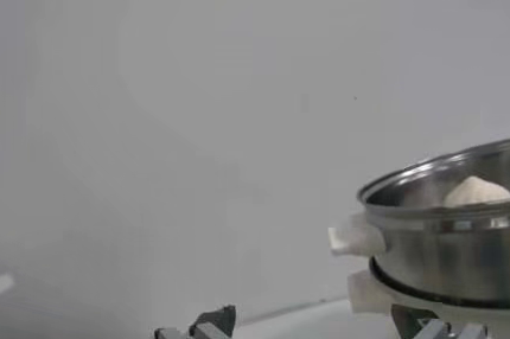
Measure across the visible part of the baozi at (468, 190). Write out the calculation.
Actual size ≈ 5.4 cm
Edges: (448, 193), (502, 186)
Apparent size = √((502 - 448)² + (193 - 186)²) = 54 px
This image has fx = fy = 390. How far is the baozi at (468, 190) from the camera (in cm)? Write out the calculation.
Depth = focal length · actual size / apparent size = 390 · 5.4 / 54 = 39.0 cm
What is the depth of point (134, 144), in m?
0.626
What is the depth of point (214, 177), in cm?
64.3
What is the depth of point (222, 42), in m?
0.600
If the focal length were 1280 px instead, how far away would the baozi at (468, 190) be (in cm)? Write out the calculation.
Depth = focal length · actual size / apparent size = 1280 · 5.4 / 54 = 128.0 cm
